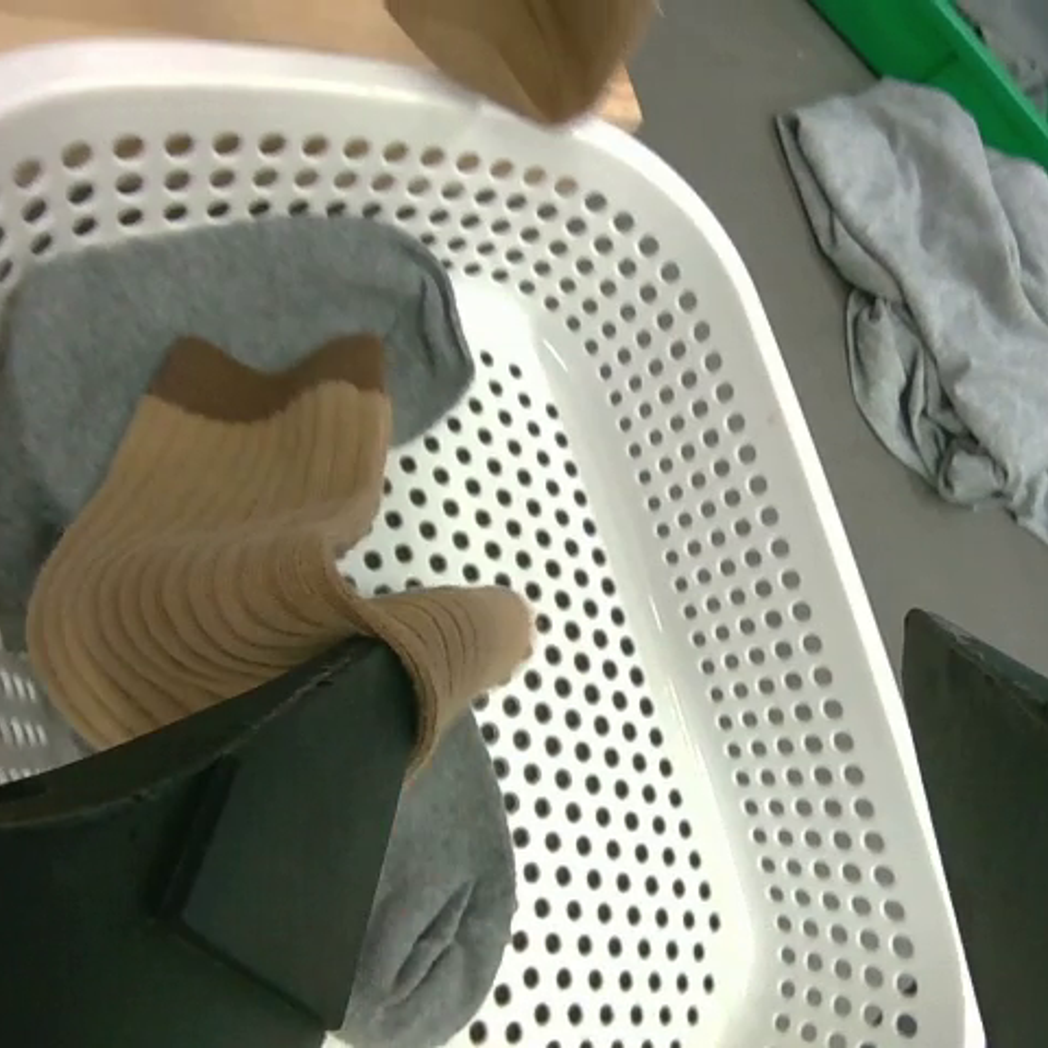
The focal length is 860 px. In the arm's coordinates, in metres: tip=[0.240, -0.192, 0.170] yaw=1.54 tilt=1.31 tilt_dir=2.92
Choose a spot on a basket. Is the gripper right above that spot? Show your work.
Basket: at (773, 656)
Spot straight below the gripper: (383, 733)
Offset right in the picture ~ 0.120 m
Offset up in the picture ~ 0.032 m
Picture right, in the arm's axes = (cos(yaw), sin(yaw)) = (cos(1.54), sin(1.54)) = (0.031, 1.000)
Picture up, in the arm's axes = (-sin(yaw), cos(yaw)) = (-1.000, 0.031)
Move = offset right * picture right + offset up * picture up = 0.120 * (0.031, 1.000) + 0.032 * (-1.000, 0.031) = (-0.028, 0.121) m
Goal = tip + move = (0.240, -0.192) + (-0.028, 0.121) = (0.212, -0.071) m
Length of the move = sqrt((-0.028)**2 + 0.121**2) = 0.124 m
Lined up (within 0.02 m)? 0.124 >= 0.02, so no
